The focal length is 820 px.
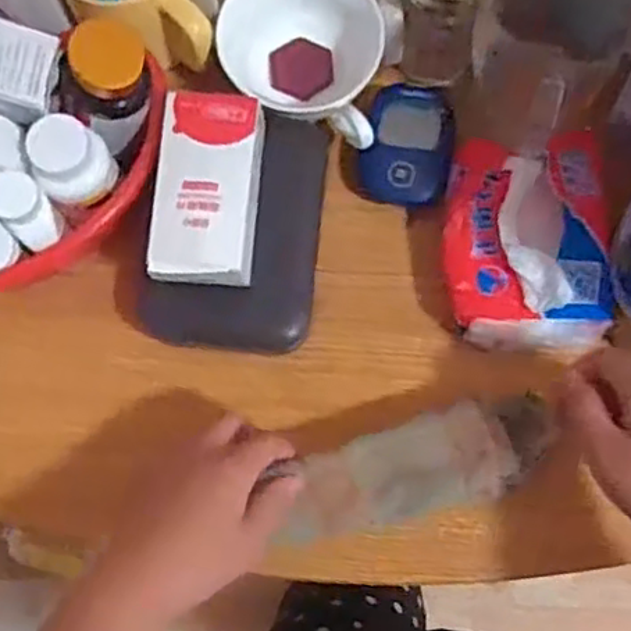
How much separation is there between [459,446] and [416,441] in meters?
0.025

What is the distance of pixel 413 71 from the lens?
0.578 metres

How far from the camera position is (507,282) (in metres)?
0.500

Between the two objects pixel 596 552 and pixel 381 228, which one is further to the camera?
pixel 381 228

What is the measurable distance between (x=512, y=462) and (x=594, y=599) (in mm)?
871

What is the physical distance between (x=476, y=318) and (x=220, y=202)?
167 millimetres

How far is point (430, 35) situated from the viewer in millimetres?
560

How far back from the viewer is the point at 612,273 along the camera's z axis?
0.482 m

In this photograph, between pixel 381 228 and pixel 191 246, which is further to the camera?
pixel 381 228

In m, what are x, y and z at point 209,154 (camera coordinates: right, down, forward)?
(-0.060, -0.090, 0.484)

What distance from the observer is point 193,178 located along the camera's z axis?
0.482m

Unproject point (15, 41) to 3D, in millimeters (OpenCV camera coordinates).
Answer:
(-160, -146, 469)

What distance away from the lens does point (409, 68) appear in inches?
22.74

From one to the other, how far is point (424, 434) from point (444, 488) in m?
0.034

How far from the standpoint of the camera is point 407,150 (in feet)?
1.771

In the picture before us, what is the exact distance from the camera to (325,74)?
1.872ft

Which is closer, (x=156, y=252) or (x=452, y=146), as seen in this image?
(x=156, y=252)

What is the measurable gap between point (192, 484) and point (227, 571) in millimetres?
48

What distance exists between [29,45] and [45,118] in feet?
0.126

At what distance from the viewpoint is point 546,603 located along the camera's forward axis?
1238mm

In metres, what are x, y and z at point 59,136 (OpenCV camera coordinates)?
(-0.144, -0.099, 0.486)
